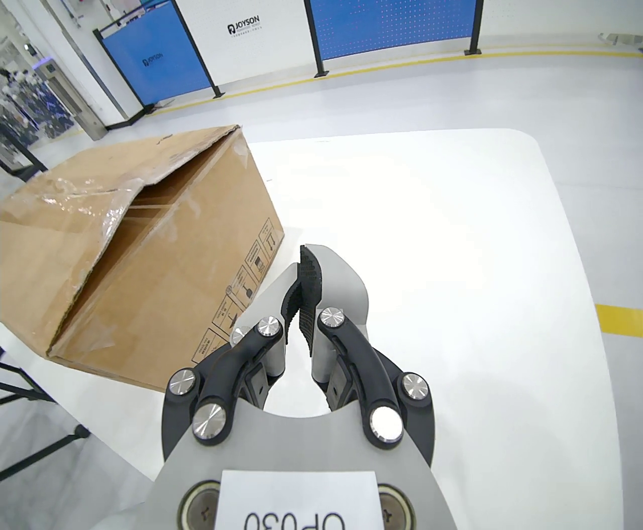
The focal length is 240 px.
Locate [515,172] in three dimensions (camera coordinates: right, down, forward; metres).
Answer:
(0.306, -0.129, 0.315)

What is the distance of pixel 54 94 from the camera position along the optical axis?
3.03 m

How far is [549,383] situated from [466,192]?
0.799 ft

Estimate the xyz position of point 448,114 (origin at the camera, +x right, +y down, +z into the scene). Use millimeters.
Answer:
(976, -987, 1492)

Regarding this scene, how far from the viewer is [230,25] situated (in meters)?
2.34

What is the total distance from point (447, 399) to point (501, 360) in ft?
0.20

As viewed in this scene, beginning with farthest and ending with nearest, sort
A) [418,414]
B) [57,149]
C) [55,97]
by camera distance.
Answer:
[57,149] > [55,97] > [418,414]

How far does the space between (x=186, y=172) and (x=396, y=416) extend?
220mm

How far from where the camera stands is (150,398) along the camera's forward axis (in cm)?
26.7

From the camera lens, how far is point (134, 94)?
3339mm

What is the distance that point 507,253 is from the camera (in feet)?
0.83

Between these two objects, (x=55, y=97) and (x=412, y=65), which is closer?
(x=412, y=65)

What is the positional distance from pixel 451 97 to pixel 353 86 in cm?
91.9

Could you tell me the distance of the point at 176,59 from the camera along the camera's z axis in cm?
278.0

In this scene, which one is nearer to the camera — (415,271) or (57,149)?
(415,271)

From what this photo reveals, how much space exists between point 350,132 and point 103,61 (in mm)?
3655

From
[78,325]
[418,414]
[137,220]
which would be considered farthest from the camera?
[137,220]

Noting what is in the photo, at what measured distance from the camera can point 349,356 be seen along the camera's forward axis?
2.96 inches

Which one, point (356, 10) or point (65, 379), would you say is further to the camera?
point (356, 10)

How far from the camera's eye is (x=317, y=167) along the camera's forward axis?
1.469ft

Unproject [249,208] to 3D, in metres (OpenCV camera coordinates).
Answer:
(-0.059, -0.059, 0.264)

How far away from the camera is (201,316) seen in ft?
0.72

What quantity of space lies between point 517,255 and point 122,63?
460.4 cm
